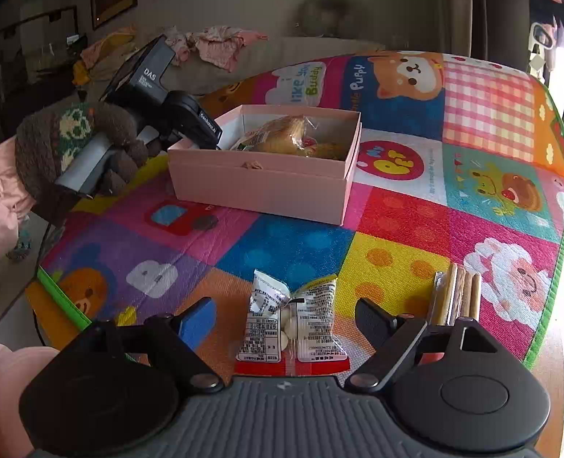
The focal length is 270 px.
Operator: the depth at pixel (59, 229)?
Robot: roughly 288mm
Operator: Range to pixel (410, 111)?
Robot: roughly 421mm
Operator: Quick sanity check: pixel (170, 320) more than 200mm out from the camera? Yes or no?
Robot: no
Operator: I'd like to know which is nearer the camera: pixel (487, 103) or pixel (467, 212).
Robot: pixel (467, 212)
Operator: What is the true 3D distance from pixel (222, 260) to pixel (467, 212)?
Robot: roughly 289mm
